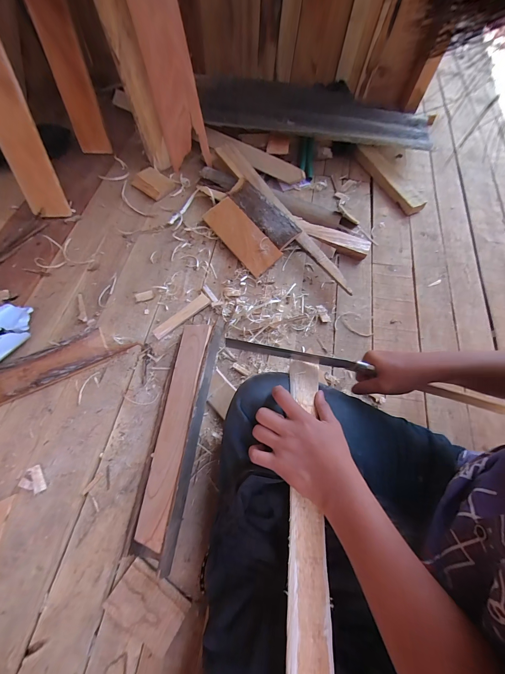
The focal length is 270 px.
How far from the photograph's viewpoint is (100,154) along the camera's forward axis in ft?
2.95

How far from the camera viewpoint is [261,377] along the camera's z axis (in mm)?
410

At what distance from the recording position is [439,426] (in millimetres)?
580

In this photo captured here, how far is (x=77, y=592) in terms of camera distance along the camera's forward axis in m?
0.44

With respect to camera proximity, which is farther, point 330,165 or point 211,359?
point 330,165

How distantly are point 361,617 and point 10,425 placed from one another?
25.75 inches

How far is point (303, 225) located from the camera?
0.75m

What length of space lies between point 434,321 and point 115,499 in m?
0.79

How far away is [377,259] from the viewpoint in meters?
0.75

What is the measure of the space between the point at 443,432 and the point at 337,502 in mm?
415

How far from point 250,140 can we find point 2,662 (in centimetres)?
126.9

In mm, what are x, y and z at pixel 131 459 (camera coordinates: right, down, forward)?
(-229, 233, 522)

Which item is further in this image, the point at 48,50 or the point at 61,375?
the point at 48,50

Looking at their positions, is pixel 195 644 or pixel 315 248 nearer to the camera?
pixel 195 644

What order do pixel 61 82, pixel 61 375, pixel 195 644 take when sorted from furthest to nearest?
pixel 61 82 → pixel 61 375 → pixel 195 644

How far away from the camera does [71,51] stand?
29.13 inches

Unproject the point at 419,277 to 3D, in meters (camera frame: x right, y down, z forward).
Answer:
(0.445, -0.159, 0.732)

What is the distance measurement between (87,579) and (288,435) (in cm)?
42.8

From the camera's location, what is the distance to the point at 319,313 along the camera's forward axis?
0.67m

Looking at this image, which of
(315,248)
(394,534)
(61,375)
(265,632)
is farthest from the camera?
(315,248)

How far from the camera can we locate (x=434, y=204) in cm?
82.3

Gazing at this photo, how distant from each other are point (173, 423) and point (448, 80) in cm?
161.6

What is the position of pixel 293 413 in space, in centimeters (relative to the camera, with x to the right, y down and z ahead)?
(5.2, 9.7, 34.9)
